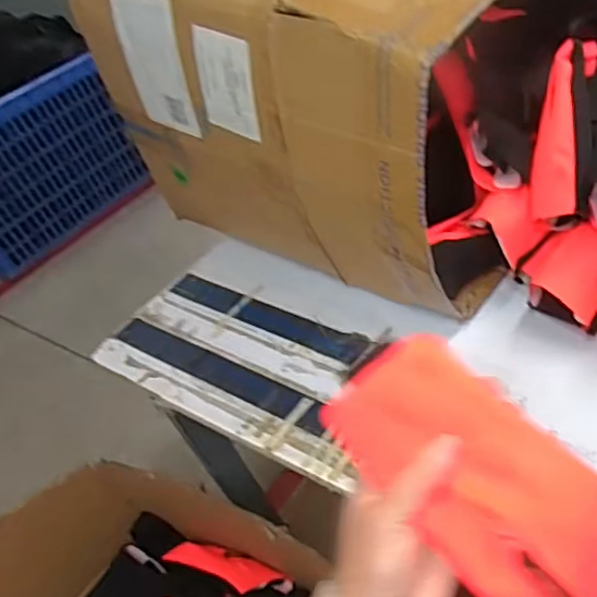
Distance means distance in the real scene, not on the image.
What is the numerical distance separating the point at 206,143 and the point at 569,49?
0.427 m

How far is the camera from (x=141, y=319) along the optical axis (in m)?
0.878

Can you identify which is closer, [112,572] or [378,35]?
[378,35]

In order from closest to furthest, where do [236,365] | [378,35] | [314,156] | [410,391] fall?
[410,391], [378,35], [314,156], [236,365]

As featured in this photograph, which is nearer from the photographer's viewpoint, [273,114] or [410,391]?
[410,391]

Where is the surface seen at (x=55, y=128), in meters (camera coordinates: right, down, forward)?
(-0.733, -0.546, 2.305)

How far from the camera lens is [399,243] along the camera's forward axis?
62.3 centimetres

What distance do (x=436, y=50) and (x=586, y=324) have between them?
0.318 m

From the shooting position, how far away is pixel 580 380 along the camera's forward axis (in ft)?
1.987

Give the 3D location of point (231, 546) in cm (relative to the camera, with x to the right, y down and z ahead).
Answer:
(-9.8, 41.5, 107.9)

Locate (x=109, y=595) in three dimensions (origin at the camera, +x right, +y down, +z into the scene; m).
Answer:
(-0.291, 0.491, 1.113)

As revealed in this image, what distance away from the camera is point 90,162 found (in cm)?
243.4

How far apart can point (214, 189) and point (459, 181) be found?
1.007ft

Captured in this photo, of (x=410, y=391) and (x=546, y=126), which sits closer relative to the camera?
(x=410, y=391)

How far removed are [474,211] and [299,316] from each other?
0.835ft

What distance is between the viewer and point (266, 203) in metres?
0.752

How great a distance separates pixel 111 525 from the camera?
1.113m

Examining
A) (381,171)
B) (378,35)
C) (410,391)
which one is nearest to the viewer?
(410,391)

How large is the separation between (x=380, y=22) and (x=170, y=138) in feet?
1.170

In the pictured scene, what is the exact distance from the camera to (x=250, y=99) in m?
0.663

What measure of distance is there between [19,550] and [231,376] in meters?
0.496

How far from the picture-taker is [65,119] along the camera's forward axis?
2.320m

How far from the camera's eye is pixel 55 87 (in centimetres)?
228.3
